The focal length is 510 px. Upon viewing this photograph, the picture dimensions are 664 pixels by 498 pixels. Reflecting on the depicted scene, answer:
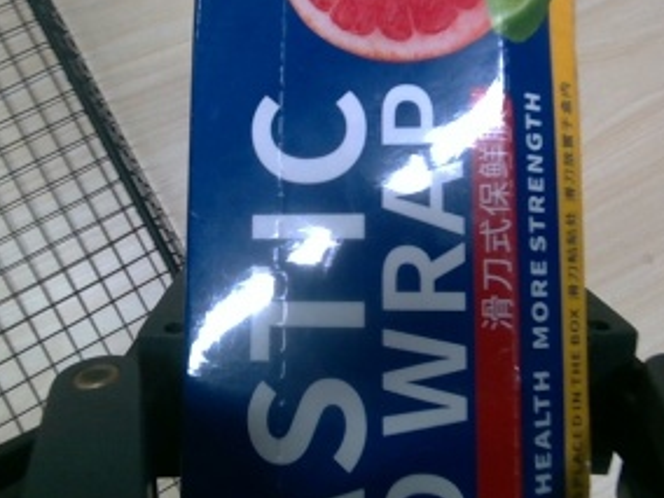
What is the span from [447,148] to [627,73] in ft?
0.919

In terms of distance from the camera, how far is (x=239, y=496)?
6.7cm

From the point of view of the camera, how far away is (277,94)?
7.0 centimetres

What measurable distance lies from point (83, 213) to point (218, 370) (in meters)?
0.208

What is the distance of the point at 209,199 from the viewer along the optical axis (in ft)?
0.227

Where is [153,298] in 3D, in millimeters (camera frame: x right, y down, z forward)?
(-88, 24, 246)

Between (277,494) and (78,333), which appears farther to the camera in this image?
(78,333)

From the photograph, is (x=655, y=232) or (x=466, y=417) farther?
(x=655, y=232)

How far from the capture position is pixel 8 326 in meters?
0.235

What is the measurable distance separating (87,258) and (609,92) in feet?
0.960

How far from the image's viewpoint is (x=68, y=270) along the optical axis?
0.790 feet

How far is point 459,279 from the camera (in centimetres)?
6.9

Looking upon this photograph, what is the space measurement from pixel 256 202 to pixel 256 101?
14 mm

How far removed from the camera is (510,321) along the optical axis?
6.9cm

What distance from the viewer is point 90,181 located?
0.245 m

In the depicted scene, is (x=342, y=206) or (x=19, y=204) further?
(x=19, y=204)

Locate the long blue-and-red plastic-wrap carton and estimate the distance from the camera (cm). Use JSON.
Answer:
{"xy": [382, 260], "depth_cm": 6.9}

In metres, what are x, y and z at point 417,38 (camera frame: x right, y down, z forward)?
(0.012, -0.029, 0.071)
